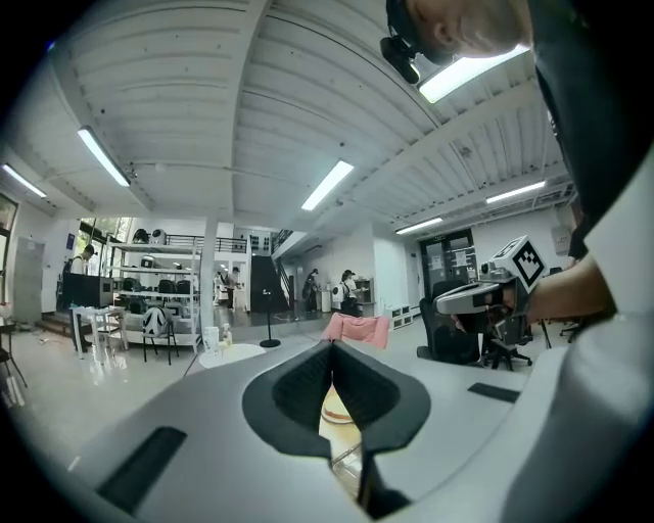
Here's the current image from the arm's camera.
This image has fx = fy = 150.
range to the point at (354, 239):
421 centimetres
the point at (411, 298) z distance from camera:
408 centimetres
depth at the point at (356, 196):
259 centimetres
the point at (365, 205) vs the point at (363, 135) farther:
The point at (365, 205)
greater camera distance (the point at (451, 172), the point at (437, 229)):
The point at (437, 229)
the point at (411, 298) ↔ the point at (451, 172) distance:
336 centimetres
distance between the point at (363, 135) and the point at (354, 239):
285 centimetres
